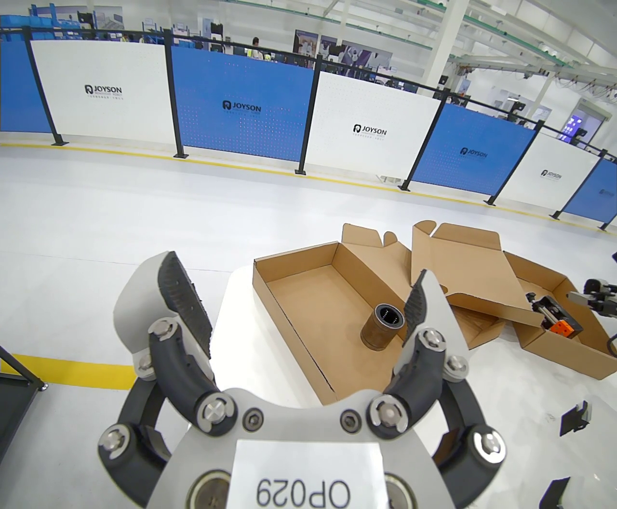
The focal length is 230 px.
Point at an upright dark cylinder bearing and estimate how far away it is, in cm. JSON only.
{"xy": [382, 328], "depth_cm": 36.5}
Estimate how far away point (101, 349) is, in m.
0.932
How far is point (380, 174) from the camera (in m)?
2.859
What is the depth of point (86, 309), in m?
1.038
